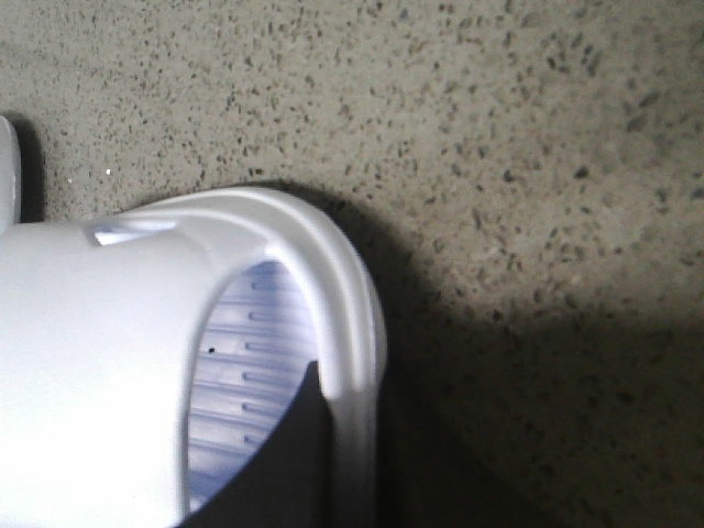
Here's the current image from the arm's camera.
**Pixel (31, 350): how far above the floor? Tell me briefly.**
Pixel (31, 350) is 46 mm above the floor.

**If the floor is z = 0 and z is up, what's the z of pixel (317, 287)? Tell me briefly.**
Measured up from the floor, pixel (317, 287) is at 26 mm.

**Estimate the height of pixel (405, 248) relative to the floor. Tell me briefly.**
Relative to the floor, the height of pixel (405, 248) is 0 mm.

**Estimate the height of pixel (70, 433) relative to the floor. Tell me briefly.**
Measured up from the floor, pixel (70, 433) is at 45 mm.

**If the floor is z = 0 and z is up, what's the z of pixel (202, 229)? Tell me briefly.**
Measured up from the floor, pixel (202, 229) is at 23 mm.

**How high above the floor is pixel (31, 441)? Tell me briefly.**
Relative to the floor, the height of pixel (31, 441) is 49 mm.

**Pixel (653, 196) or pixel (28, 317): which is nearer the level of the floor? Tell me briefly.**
The one that's lower is pixel (653, 196).

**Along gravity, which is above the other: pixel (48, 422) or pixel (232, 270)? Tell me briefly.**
Of pixel (48, 422) and pixel (232, 270), pixel (48, 422) is higher.

